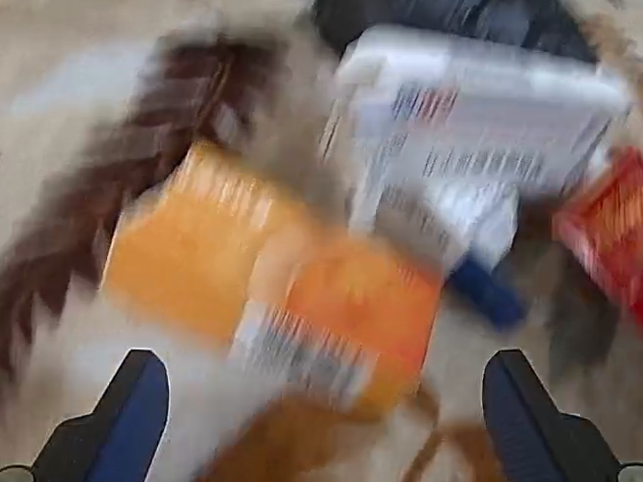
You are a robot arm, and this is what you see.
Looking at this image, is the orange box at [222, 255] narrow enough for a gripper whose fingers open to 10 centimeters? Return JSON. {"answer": true}
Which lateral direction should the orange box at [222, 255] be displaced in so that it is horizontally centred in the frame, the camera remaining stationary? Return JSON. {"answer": "right"}
